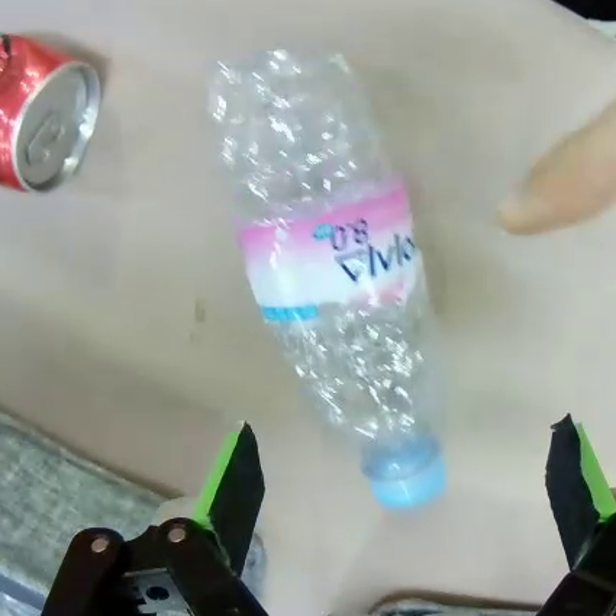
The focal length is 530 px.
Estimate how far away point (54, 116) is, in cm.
15.7
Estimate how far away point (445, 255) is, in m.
0.20
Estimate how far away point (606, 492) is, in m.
0.10
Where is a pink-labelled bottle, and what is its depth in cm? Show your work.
Location: (332, 309)
Edge pixels: (254, 298), (420, 259)
Span in the image = √((420 - 254)² + (298 - 259)²) = 171 px
Actual span ≈ 5.5 cm
Depth = focal length × actual span / span in the image = 530 × 5.5 / 171 = 17.0 cm
